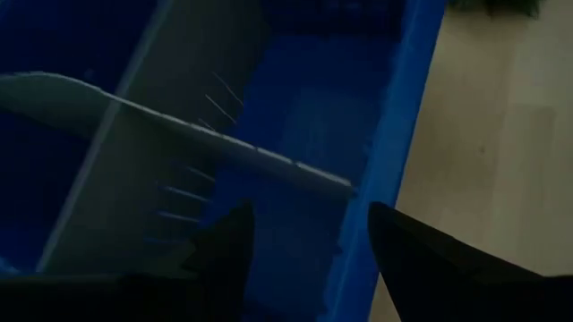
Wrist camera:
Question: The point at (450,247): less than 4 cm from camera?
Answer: No.

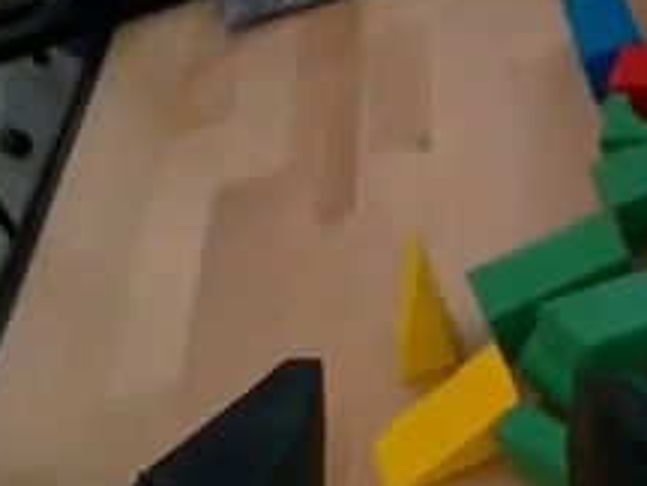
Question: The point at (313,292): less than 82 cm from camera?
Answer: Yes.

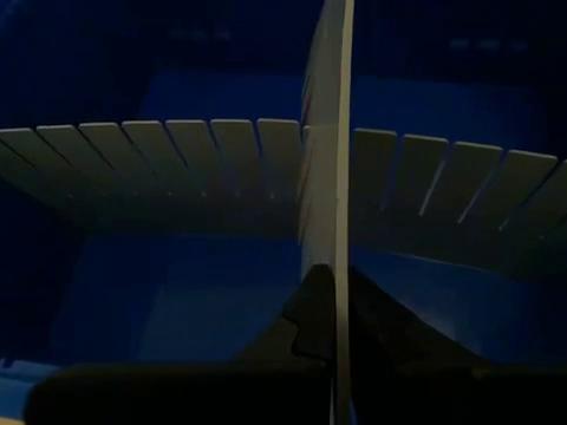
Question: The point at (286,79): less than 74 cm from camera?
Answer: Yes.

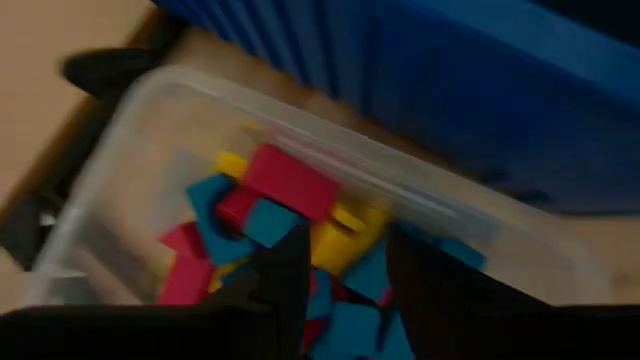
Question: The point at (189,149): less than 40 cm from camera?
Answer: Yes.

